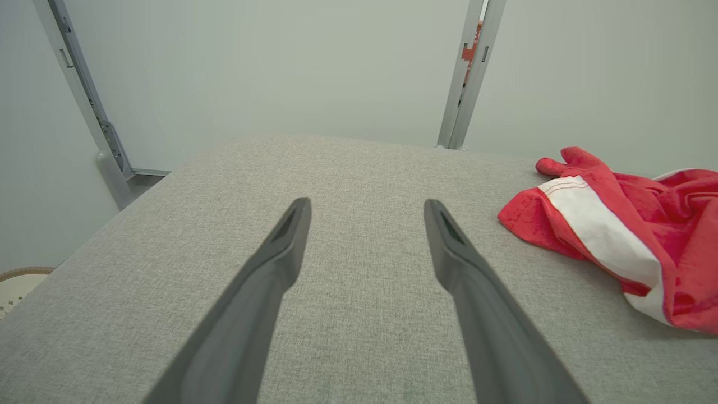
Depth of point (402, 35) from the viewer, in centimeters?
Looks like 63.1 centimeters.
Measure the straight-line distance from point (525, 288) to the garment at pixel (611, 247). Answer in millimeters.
Somewhere around 76 millimeters.
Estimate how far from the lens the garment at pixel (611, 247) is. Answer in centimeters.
Close to 21.3 centimeters.
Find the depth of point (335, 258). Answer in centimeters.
23.6 centimeters or so.
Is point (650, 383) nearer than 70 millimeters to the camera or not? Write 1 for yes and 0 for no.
0
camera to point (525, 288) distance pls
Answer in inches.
Point (525, 288) sits about 8.7 inches away.
